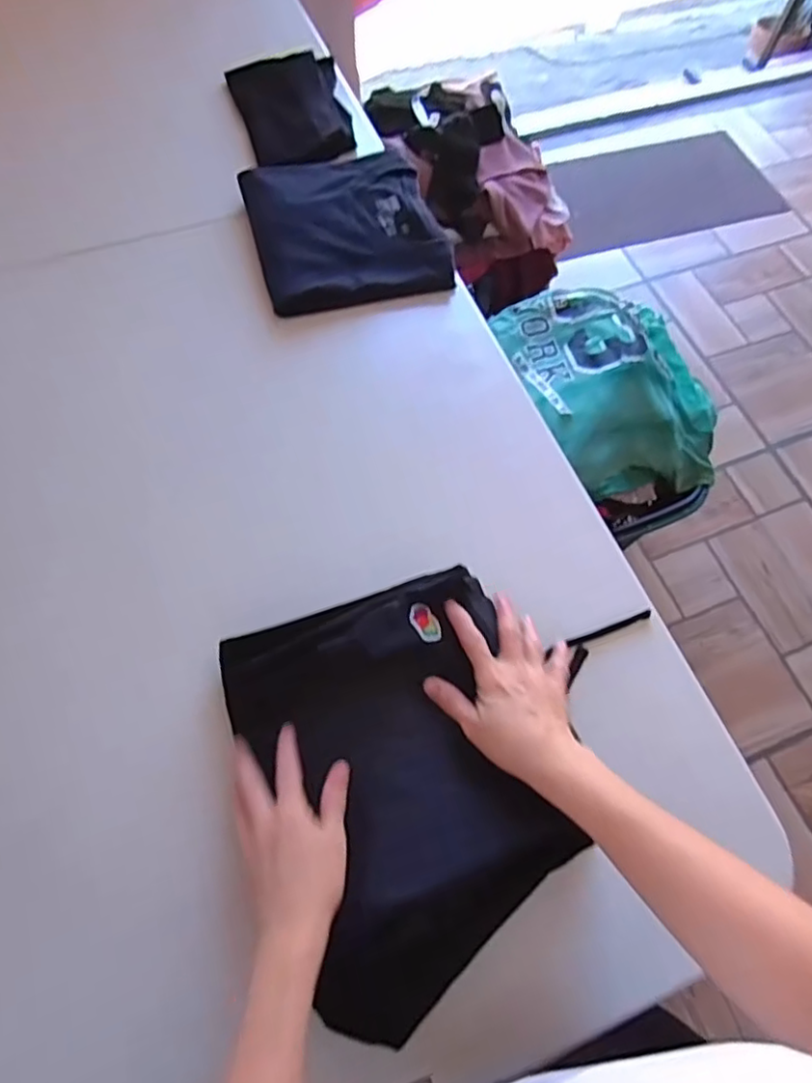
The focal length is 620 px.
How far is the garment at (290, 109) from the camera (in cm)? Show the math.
Edges: (275, 57), (308, 164)
Actual size ~ 15.5 cm
Apparent size = sqrt((308 - 275)**2 + (164 - 57)**2) = 112 px
Distance = focal length * actual size / apparent size = 620 * 15.5 / 112 = 85.8 cm
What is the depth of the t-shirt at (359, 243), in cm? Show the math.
Edges: (261, 268), (448, 237)
Actual size ~ 23.2 cm
Apparent size = sqrt((448 - 261)**2 + (268 - 237)**2) = 190 px
Distance = focal length * actual size / apparent size = 620 * 23.2 / 190 = 75.7 cm
